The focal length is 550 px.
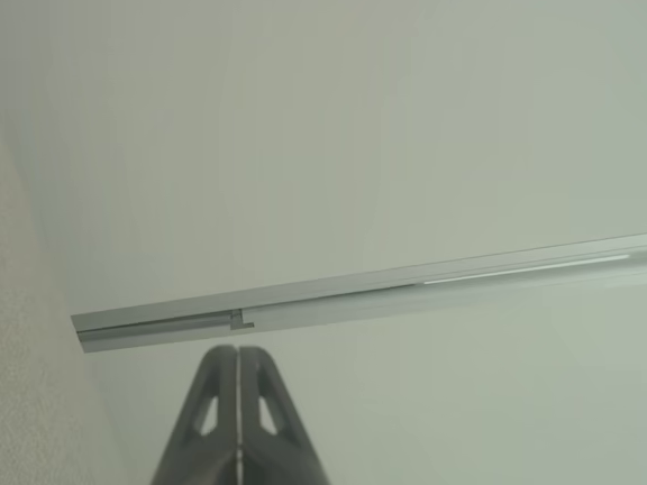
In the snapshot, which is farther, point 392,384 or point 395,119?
point 392,384

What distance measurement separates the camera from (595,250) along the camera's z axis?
32.44 inches

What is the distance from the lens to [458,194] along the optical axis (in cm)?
75.8

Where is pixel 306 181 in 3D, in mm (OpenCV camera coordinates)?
(-23, -75, 714)

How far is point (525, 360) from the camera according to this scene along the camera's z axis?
882mm

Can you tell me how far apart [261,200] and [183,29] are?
21.3 cm

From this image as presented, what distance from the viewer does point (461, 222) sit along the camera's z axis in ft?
2.544

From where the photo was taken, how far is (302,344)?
0.801 m

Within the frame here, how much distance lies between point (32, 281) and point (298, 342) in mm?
487

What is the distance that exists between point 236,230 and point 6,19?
346 mm

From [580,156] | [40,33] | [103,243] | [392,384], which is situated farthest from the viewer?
[392,384]

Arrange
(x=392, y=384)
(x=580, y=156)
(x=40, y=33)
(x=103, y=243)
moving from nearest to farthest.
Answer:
(x=40, y=33) < (x=103, y=243) < (x=580, y=156) < (x=392, y=384)

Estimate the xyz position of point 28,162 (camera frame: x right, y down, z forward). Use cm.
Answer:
(-34.6, -9.7, 62.6)

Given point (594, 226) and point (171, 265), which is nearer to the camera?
point (171, 265)

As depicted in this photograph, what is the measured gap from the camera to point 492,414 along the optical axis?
0.913 m

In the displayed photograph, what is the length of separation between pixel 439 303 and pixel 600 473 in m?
0.498

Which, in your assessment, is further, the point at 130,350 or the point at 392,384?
the point at 392,384

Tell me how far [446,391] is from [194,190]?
0.504 m

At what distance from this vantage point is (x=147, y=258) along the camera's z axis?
70.4 centimetres

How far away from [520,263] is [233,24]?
0.493 meters

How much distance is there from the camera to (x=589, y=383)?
3.020 feet

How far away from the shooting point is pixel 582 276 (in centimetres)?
83.2

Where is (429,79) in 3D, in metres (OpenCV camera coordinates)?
(0.121, -0.188, 0.698)
